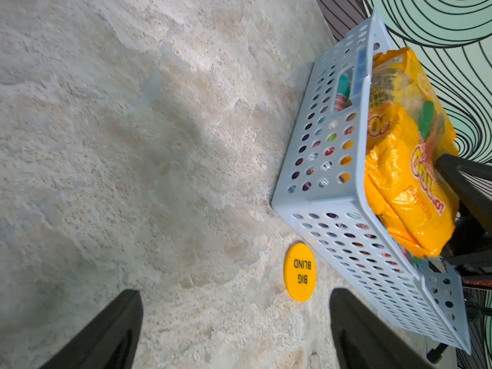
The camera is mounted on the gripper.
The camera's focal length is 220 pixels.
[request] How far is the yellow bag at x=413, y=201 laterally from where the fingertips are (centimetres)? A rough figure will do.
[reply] right 15 cm
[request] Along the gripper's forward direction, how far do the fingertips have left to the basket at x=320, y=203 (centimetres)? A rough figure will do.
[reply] approximately 7 cm
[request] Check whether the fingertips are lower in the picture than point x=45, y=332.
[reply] no
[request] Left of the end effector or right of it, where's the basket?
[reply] right
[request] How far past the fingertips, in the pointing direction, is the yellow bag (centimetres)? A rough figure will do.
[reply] approximately 10 cm
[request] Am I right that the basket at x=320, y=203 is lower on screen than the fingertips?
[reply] no
